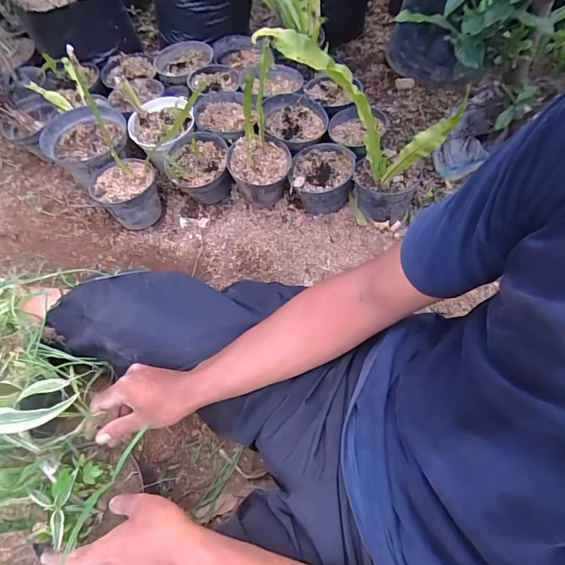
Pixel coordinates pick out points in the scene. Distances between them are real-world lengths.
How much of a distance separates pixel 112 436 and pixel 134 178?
1.739ft

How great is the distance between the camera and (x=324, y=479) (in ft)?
1.274

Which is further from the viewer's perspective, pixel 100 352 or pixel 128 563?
pixel 100 352

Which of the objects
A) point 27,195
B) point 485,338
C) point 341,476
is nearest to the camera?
point 485,338

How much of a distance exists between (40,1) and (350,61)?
2.909 ft

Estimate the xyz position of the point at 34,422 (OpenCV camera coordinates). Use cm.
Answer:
(-21.6, 12.2, 32.2)

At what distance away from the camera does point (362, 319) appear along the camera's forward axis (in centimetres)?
42.5

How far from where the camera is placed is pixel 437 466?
11.55 inches

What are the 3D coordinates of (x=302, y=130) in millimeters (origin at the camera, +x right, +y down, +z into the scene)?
(45, -342, 836)

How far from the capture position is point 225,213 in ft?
2.745

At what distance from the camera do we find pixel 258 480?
21.91 inches

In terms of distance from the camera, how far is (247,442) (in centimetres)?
48.4

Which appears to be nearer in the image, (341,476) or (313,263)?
(341,476)

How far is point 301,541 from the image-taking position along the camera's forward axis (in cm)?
38.5

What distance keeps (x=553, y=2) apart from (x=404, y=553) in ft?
2.530

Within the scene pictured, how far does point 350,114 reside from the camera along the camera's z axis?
858 millimetres

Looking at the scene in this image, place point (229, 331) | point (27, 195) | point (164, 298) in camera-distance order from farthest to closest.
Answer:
point (27, 195) > point (164, 298) > point (229, 331)

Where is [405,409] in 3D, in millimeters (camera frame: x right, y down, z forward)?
(114, 117, 341)

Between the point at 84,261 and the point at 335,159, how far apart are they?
1.914ft

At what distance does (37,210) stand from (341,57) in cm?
101.3

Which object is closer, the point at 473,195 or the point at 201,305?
the point at 473,195

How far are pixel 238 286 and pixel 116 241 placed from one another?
386mm

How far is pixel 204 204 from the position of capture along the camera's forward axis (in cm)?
85.2
